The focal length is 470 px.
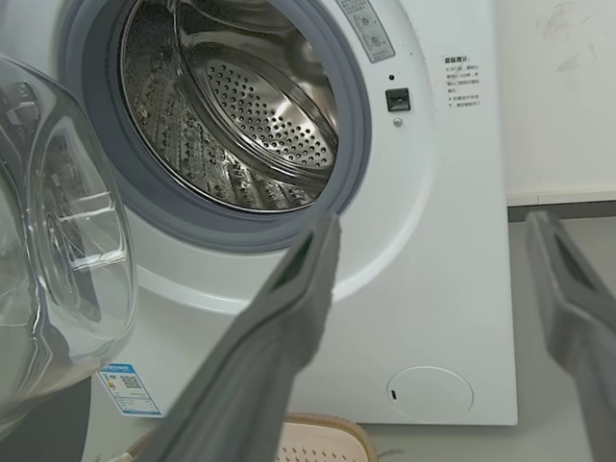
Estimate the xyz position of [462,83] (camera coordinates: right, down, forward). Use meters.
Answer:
(0.136, -0.134, 0.405)

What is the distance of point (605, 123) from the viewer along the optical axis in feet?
2.928

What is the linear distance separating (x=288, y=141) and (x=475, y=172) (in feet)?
1.803

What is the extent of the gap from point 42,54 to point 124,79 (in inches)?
3.45

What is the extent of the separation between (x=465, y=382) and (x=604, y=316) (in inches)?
22.55

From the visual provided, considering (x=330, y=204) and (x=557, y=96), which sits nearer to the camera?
(x=330, y=204)

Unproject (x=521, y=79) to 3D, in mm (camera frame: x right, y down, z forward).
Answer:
(439, -322, 916)

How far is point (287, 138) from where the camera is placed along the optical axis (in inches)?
37.01

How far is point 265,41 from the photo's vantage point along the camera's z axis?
861 millimetres

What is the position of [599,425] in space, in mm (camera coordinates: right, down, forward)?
(44, 30, 67)

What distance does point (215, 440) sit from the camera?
0.068 meters

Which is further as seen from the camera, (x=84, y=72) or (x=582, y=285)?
(x=84, y=72)

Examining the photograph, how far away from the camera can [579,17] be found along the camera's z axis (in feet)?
2.697

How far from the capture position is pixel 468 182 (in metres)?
0.452

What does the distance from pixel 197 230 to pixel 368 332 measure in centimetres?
24.3

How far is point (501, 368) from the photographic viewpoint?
1.856 feet

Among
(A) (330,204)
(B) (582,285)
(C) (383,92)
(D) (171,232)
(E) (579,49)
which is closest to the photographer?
(B) (582,285)

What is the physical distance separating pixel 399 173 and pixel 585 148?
68.3 cm

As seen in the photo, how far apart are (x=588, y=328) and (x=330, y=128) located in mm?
840

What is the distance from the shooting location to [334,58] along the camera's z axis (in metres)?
0.451

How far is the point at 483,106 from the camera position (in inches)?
16.08

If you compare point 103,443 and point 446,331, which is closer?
point 446,331

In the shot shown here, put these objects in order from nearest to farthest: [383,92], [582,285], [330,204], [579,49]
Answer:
[582,285]
[383,92]
[330,204]
[579,49]
